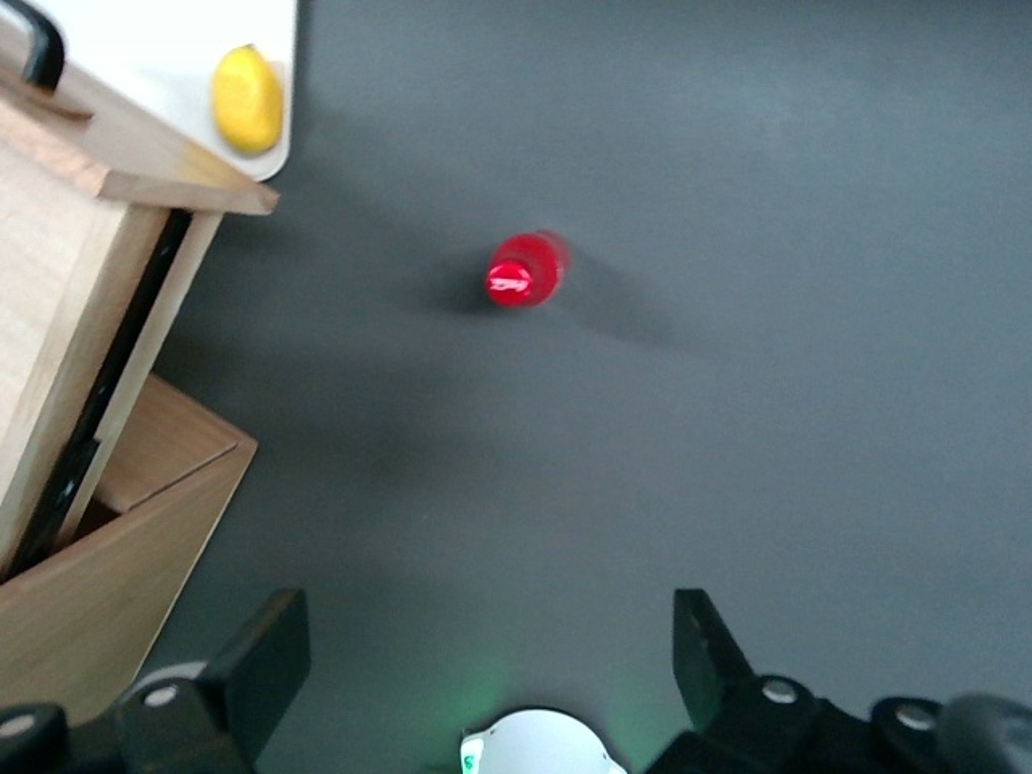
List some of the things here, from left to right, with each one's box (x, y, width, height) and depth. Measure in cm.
1. wooden drawer cabinet: [0, 19, 276, 561], 29.6 cm
2. white tray: [34, 0, 263, 181], 54.3 cm
3. yellow lemon: [211, 45, 73, 108], 50.0 cm
4. red bottle: [485, 231, 86, 75], 37.5 cm

